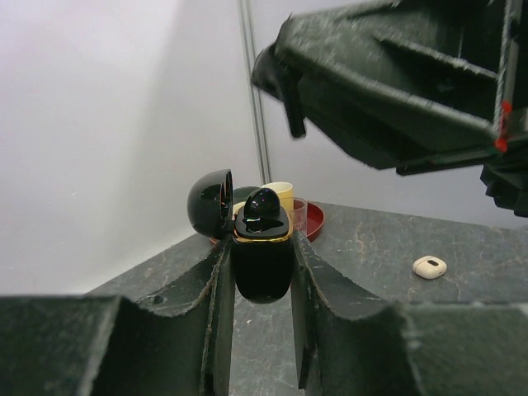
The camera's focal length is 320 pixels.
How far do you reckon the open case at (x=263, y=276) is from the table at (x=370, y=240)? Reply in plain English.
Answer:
A straight line from the open case to the table would be 64.1 cm long.
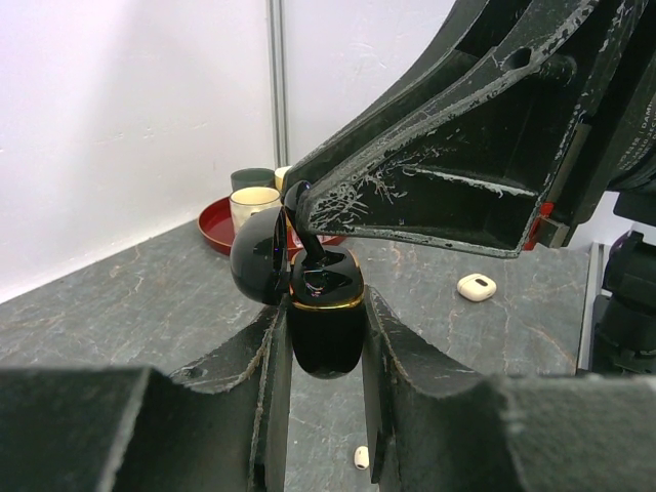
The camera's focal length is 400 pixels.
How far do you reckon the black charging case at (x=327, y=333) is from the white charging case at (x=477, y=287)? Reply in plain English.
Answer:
A straight line from the black charging case at (x=327, y=333) to the white charging case at (x=477, y=287) would be 50.5 cm long.
